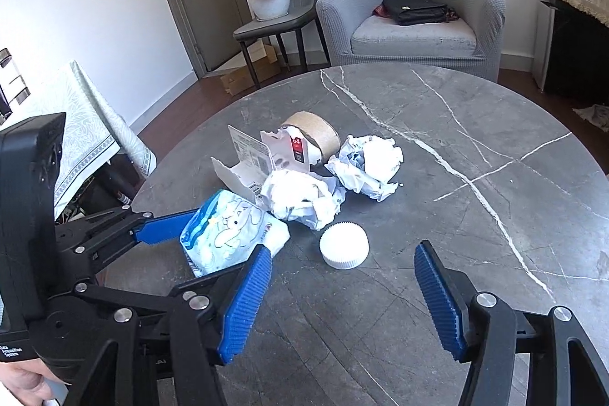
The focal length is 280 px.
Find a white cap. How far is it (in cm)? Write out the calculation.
Location: (343, 243)
Opposite edges: (321, 251), (367, 240)
Size in pixels = sqrt((367 - 321)**2 + (251 - 240)**2) = 47 px
True size ~ 3.0 cm
Distance from the camera = focal length * true size / size in pixels = 280 * 3.0 / 47 = 17.9 cm
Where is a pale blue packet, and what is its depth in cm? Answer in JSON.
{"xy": [227, 226], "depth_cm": 17.3}
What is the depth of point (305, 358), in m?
0.130
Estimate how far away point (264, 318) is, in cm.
15.0
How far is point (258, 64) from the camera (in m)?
1.737
